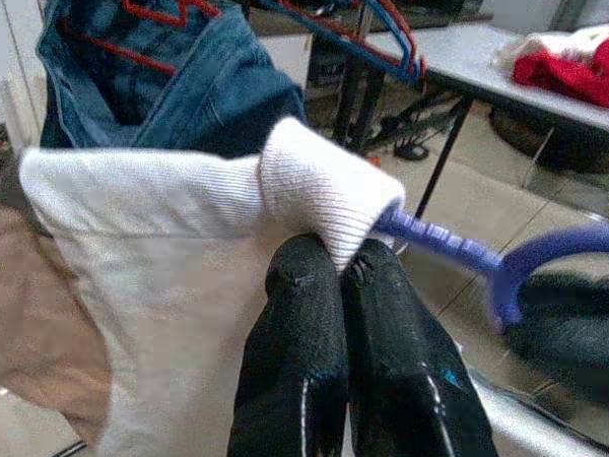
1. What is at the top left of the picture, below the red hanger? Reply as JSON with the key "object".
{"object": "blue denim garment"}
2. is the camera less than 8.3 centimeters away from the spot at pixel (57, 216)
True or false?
false
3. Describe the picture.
A black gripper holds white ribbed fabric by a purple hanger, with a blue denim garment, other hangers and a table with red and white cloth around it.
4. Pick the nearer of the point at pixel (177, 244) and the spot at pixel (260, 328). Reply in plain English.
Comparing the point at pixel (177, 244) and the spot at pixel (260, 328), the smaller distance from the camera belongs to the spot at pixel (260, 328).
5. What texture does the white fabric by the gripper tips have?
Ribbed knit
